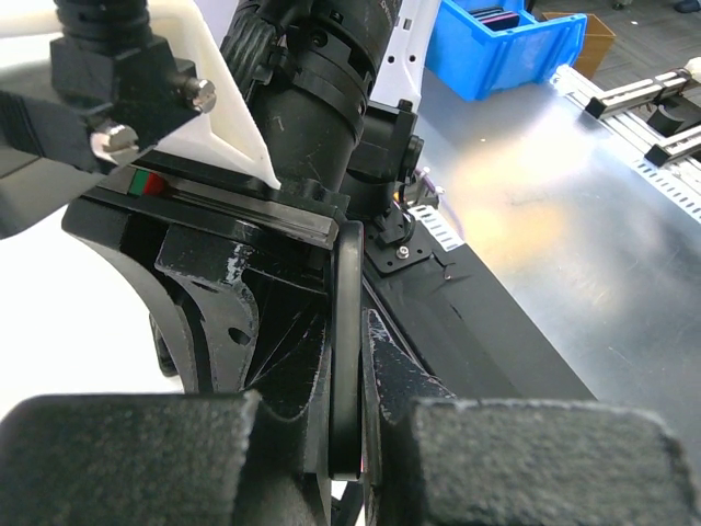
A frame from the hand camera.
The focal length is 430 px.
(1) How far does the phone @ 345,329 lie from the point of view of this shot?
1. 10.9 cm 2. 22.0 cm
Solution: 1. 10.9 cm
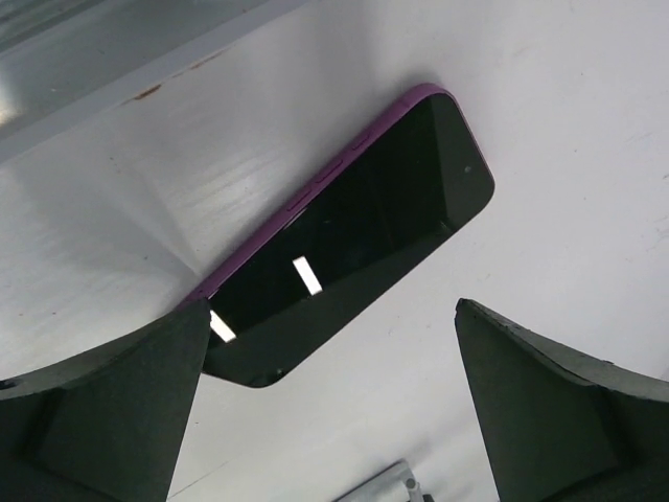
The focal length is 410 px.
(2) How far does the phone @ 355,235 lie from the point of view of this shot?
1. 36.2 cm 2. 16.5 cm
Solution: 2. 16.5 cm
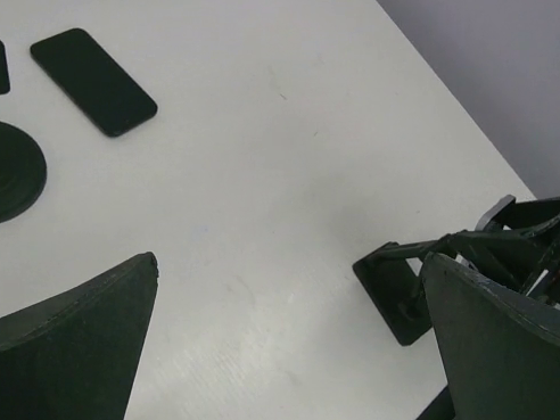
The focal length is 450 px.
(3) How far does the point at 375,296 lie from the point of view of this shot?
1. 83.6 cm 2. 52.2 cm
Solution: 2. 52.2 cm
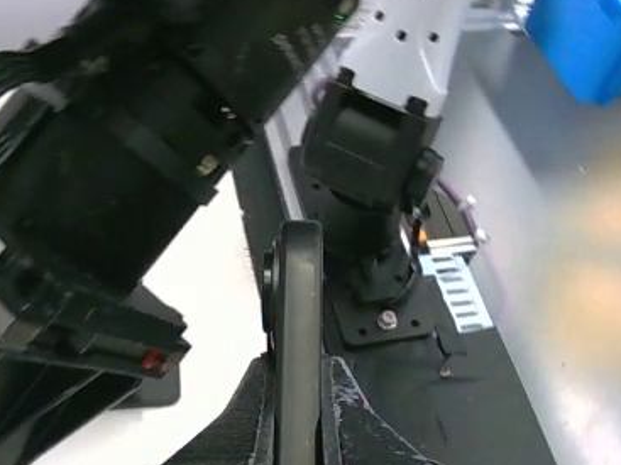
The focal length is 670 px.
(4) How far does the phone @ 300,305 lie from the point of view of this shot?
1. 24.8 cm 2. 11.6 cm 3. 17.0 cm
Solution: 2. 11.6 cm
